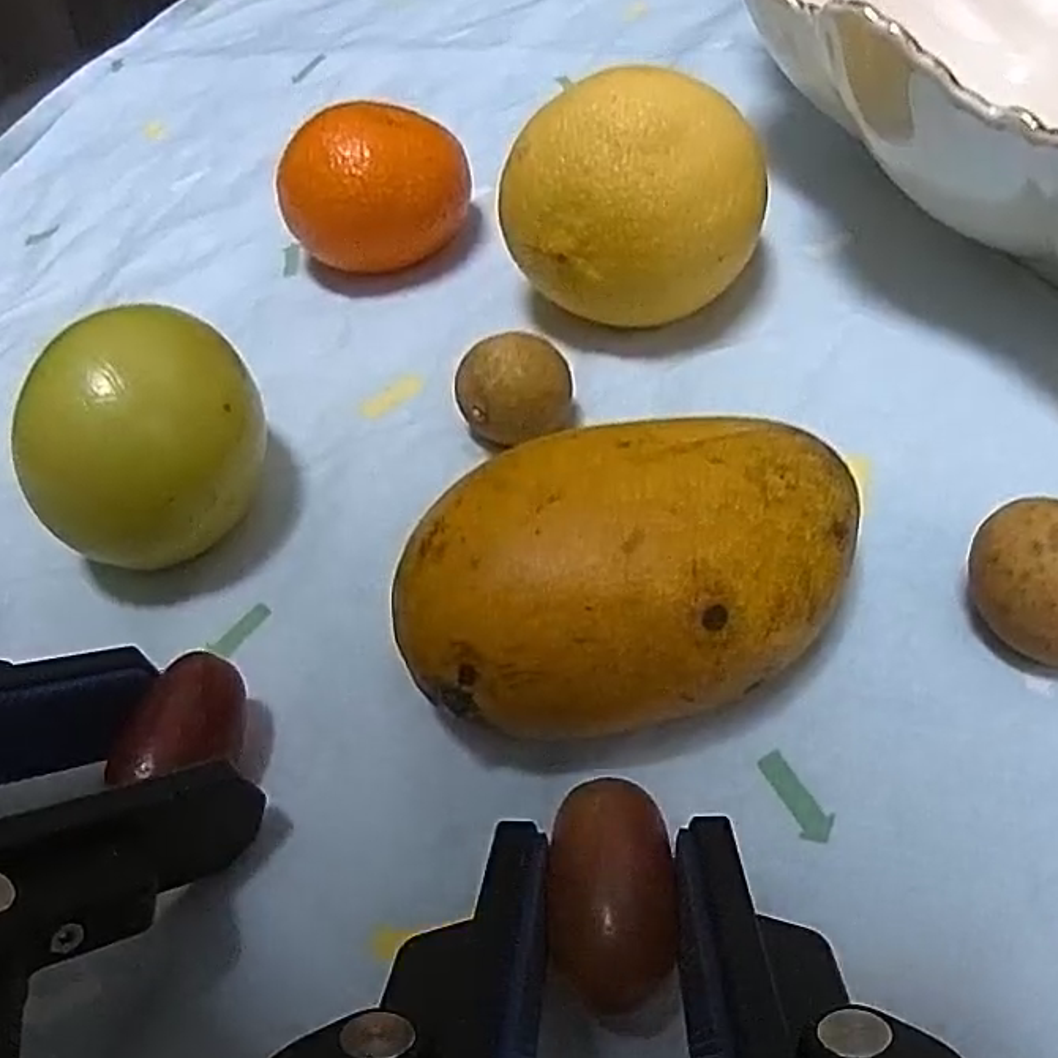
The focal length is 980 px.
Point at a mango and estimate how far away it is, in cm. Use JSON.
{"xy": [607, 578], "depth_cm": 12.6}
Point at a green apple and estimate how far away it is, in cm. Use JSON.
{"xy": [141, 436], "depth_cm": 14.5}
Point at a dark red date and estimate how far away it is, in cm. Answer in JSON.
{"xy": [185, 720], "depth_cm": 13.3}
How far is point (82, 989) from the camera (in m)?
0.13
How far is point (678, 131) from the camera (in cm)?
17.1
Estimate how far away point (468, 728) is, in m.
0.15
